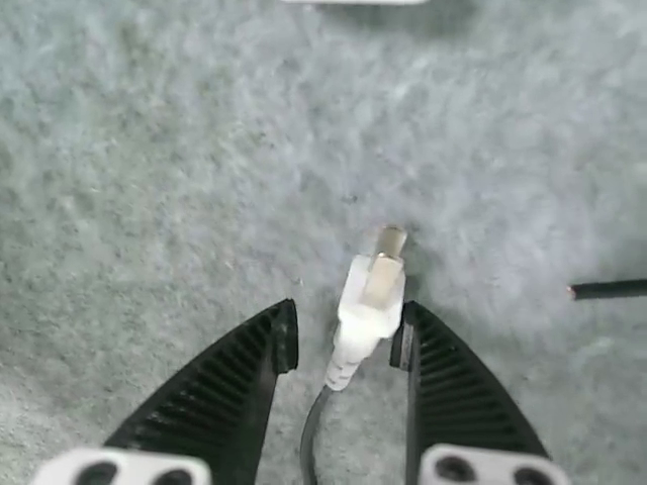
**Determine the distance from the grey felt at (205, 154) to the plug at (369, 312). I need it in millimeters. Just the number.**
59

